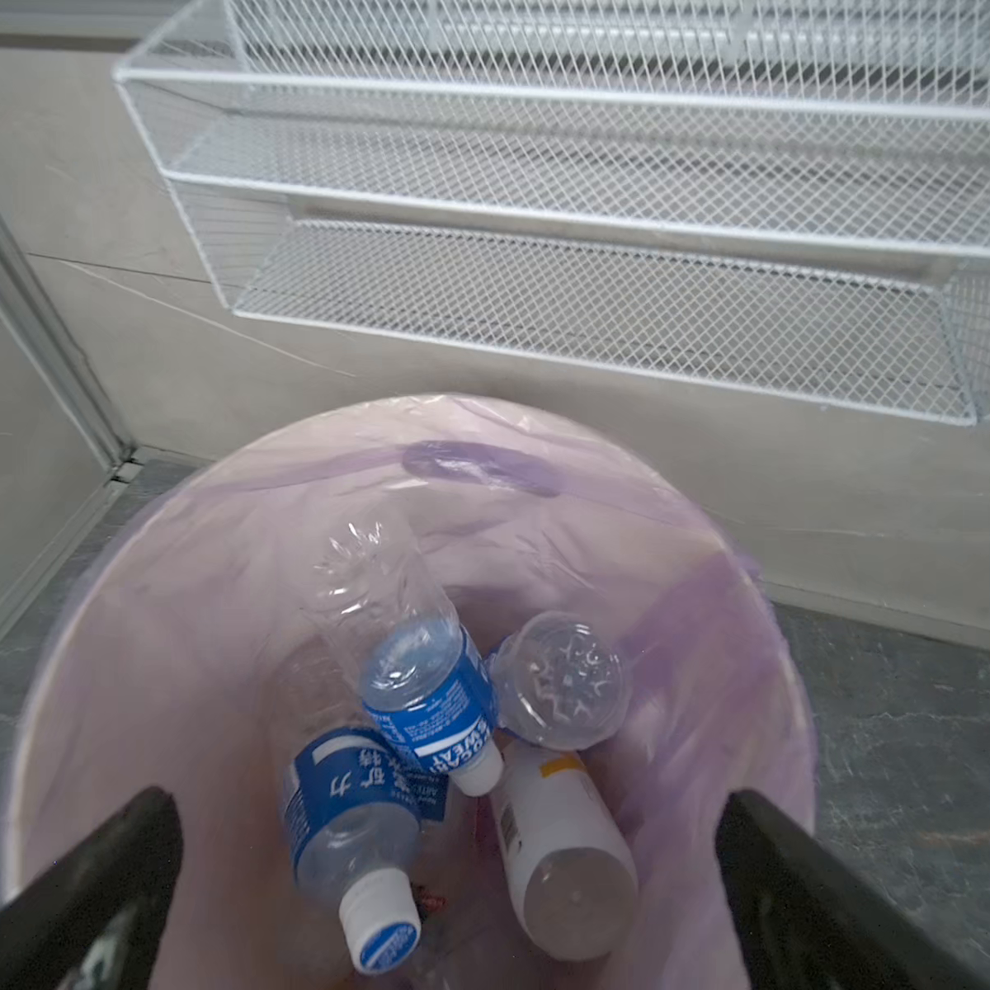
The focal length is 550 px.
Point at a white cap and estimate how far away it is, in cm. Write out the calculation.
Location: (380, 919)
Opposite edges: (345, 931), (416, 911)
Size in pixels = √((416 - 345)² + (931 - 911)²) = 74 px
Actual size ≈ 2.8 cm
Depth = focal length · actual size / size in pixels = 550 · 2.8 / 74 = 20.8 cm
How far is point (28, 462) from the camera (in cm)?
62.7
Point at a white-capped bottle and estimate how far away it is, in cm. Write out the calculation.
Location: (347, 802)
Opposite edges: (283, 822), (412, 794)
Size in pixels = √((412 - 283)² + (822 - 794)²) = 132 px
Actual size ≈ 6.1 cm
Depth = focal length · actual size / size in pixels = 550 · 6.1 / 132 = 25.4 cm
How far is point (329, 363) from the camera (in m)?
0.531
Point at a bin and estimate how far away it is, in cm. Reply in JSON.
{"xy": [545, 520], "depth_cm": 30.5}
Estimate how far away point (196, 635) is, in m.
0.271
